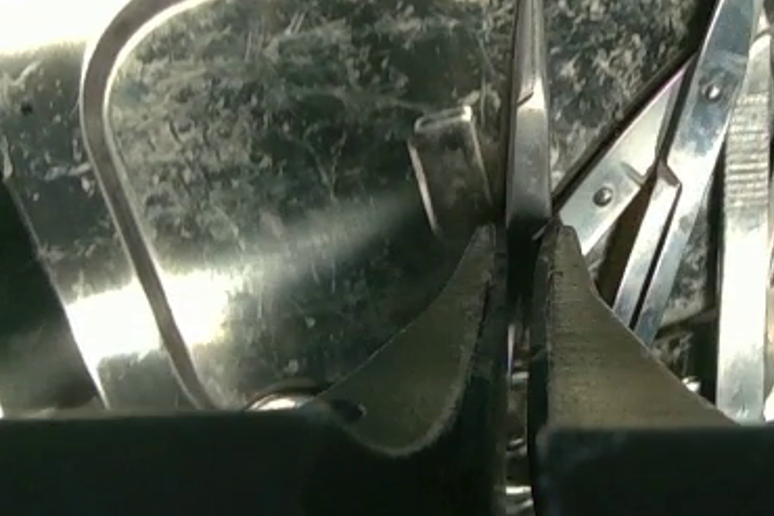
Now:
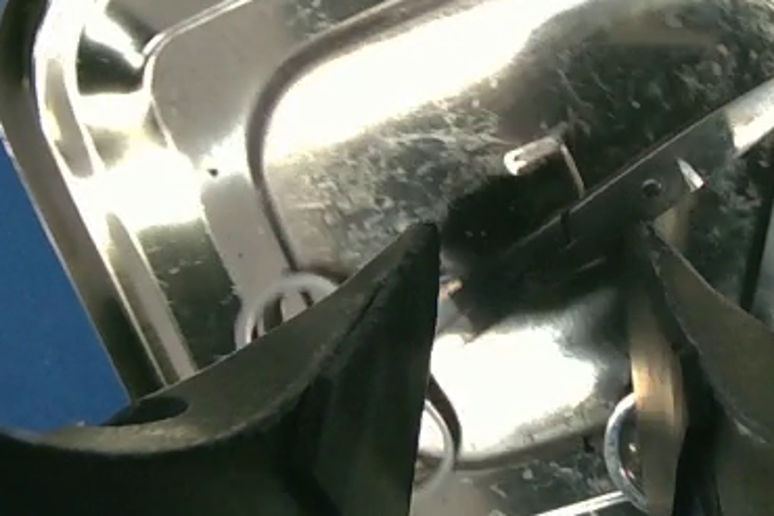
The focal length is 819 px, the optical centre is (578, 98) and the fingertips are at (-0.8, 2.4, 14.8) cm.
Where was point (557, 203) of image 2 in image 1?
[456, 174]
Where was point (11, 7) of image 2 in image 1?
out of view
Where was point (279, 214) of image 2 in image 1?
[117, 166]
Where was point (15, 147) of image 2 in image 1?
out of view
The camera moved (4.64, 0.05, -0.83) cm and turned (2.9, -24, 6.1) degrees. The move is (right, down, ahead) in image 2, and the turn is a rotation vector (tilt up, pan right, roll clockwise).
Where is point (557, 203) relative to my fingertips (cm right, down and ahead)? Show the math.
Match in image 1: (456, 174)
Lens distortion: small
Corrected for the turn = (456, 174) rotated by (-2.9, 24, -6.1) degrees = (817, 213)
Shift in x = 817 - 557 = 260 px
Pixels from centre = 817 - 578 = 239 px
Depth = (focal length * move right - pixels from centre * move ahead) / shift = (819 * 4.64 - 239 * (-0.83)) / 260 = (3800.16 - (-198.37)) / 260 = 3998.53 / 260 = 15.4 cm
Right of the camera = (x - centre x) * depth / focal length = (557 - 578) * 15.4 / 819 = -0.4 cm
Down from the camera = (y - centre y) * depth / focal length = (203 - 98) * 15.4 / 819 = 2.0 cm
Offset = (right, down, depth) - fingertips = (-0.4, 2.0, 15.4) - (-0.8, 2.4, 14.8) = (0.4, -0.4, 0.6) cm
Between the fingers? maybe
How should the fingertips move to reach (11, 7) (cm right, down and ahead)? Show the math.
Match in image 1: out of view, so can't triangulate
Estimated depth ~ 15.7 cm
Right of the camera = (x - centre x) * depth / focal length = (11 - 578) * 15.7 / 819 = -10.9 cm
Down from the camera = (y - centre y) * depth / focal length = (7 - 98) * 15.7 / 819 = -1.7 cm
Offset = (right, down, depth) - fingertips = (-10.9, -1.7, 15.7) - (-0.8, 2.4, 14.8) = (-10.1, -4.1, 0.9) cm
Between the fingers? no
